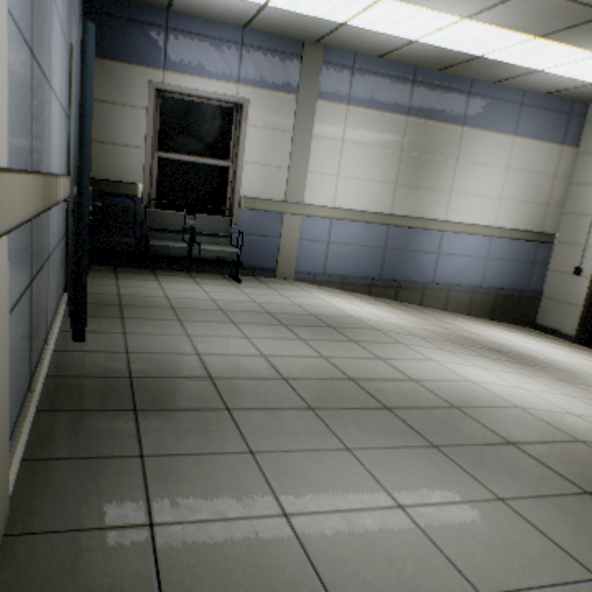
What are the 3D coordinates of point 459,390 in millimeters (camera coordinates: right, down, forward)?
(1150, 681, 3761)

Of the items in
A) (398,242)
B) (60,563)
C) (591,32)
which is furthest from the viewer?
(398,242)

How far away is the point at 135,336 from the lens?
13.2ft

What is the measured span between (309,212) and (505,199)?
355cm

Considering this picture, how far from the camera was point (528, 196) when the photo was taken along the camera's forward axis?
9.39m

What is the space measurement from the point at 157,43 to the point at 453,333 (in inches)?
207

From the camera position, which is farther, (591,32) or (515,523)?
(591,32)

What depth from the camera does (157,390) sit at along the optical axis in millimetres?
2988

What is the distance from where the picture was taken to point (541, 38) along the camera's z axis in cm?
649

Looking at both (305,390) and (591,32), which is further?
(591,32)

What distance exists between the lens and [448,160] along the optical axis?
28.6 ft

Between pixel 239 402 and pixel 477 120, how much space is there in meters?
7.39

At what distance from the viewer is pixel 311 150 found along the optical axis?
7.92m

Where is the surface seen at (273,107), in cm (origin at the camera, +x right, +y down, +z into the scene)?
(-34, -261, 761)

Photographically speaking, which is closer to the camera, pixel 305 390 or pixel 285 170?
pixel 305 390

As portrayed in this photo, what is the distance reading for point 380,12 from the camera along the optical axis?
6181 mm

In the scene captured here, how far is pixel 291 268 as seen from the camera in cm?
815

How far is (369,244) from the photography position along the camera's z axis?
336 inches

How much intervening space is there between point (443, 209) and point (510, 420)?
19.9 feet

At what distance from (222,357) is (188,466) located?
161 cm

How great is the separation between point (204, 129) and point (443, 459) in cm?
616

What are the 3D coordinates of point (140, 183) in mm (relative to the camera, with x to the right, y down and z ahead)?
(-2132, -1512, 7187)

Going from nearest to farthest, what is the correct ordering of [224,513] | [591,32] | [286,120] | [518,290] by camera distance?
1. [224,513]
2. [591,32]
3. [286,120]
4. [518,290]
